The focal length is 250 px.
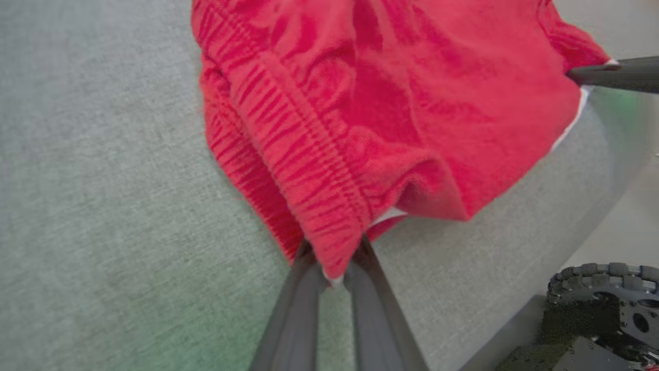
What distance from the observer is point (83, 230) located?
0.08 meters

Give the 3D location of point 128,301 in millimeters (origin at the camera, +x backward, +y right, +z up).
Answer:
(-82, -66, -41)

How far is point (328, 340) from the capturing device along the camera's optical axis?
0.314ft

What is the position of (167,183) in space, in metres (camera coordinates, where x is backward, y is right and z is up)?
(-0.093, -0.059, -0.002)

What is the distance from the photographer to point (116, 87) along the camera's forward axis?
105 millimetres

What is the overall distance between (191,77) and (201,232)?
0.07m

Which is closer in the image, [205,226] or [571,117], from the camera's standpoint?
[205,226]

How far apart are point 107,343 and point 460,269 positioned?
0.14m

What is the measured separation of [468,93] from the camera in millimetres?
139

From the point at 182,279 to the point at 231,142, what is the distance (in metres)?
0.05

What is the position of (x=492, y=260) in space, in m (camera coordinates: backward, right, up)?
(-0.130, 0.086, -0.043)

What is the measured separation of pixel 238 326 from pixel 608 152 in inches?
10.69

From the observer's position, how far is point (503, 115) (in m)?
0.14

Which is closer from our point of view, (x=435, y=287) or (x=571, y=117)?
(x=435, y=287)

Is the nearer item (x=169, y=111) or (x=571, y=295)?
(x=169, y=111)

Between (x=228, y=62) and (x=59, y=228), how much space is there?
8.2cm

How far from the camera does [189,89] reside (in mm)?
108

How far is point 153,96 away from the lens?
0.342 ft

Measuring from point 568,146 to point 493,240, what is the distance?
0.10 metres

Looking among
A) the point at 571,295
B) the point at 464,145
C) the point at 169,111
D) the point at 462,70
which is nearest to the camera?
the point at 169,111

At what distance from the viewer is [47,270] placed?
7.7cm

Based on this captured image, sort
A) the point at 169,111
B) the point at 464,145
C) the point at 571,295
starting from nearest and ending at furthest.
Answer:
the point at 169,111
the point at 464,145
the point at 571,295

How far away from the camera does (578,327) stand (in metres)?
0.34
